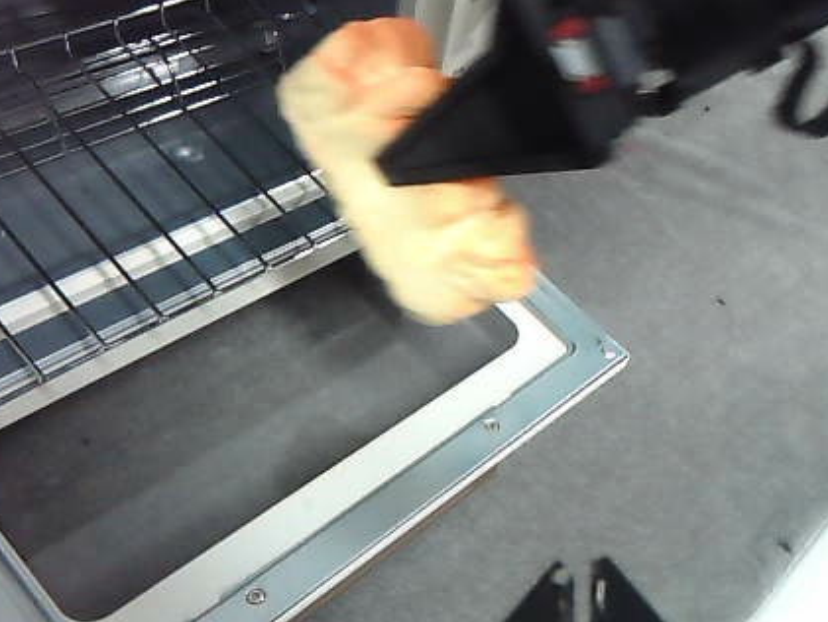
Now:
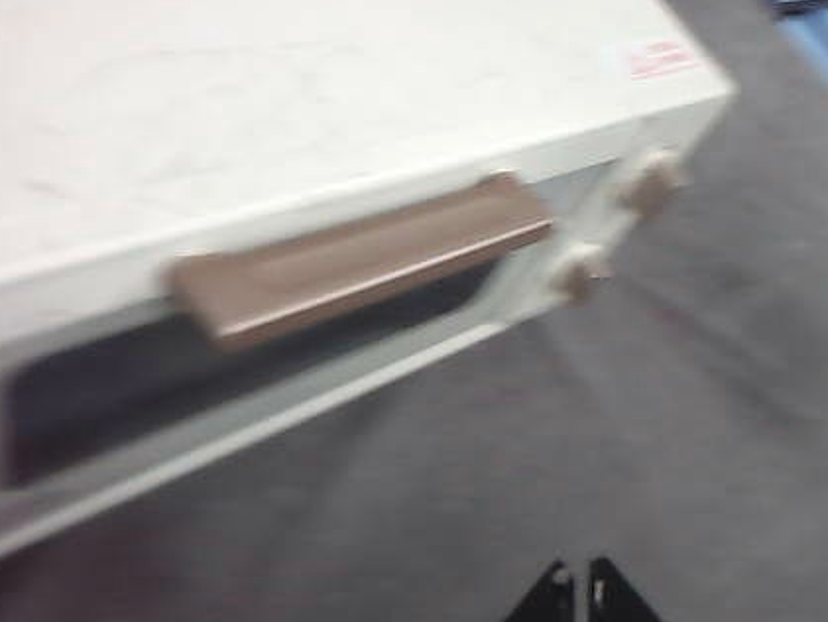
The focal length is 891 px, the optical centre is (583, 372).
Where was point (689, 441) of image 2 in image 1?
[665, 260]
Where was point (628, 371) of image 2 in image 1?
[593, 201]
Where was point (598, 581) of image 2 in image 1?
on the gripper
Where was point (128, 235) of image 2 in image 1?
out of view
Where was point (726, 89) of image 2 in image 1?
out of view
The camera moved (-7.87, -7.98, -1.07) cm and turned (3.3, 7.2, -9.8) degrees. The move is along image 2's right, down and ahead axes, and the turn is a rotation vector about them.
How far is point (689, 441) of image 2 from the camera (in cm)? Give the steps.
In image 1: (665, 260)
Lens distortion: small
Corrected for the turn = (665, 260) rotated by (-3.3, -7.2, 9.8) degrees = (566, 318)
Parallax in x = 566 - 689 = -123 px
Pixels from centre = 566 - 583 = -17 px
Depth = (focal length * move right - pixels from centre * move ahead) / parallax = (891 * (-7.87) - (-17) * (-1.07)) / (-123) = (-7012.17 - 18.19) / (-123) = -7030.36 / (-123) = 57.2 cm
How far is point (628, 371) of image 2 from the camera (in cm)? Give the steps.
In image 1: (593, 201)
Lens distortion: small
Corrected for the turn = (593, 201) rotated by (-3.3, -7.2, 9.8) degrees = (506, 247)
Parallax in y = 247 - 371 = -124 px
Pixels from centre = 247 - 372 = -125 px
Depth = (focal length * move down - pixels from centre * move ahead) / parallax = (891 * (-7.98) - (-125) * (-1.07)) / (-124) = (-7110.18 - 133.75) / (-124) = -7243.93 / (-124) = 58.4 cm
